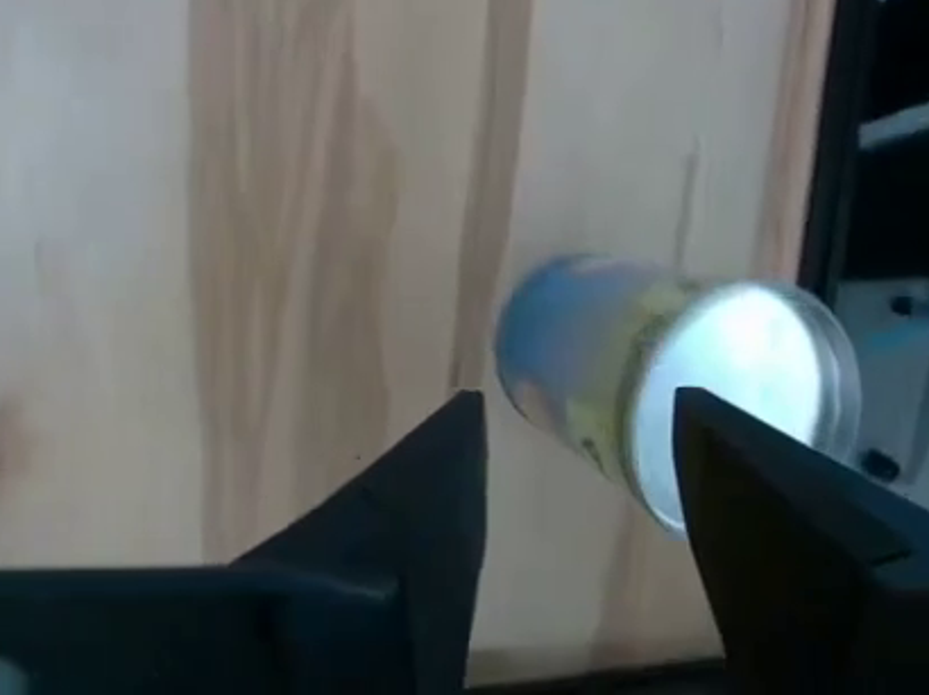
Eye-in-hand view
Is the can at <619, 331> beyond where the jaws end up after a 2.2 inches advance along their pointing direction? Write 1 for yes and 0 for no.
1
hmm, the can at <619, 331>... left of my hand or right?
right
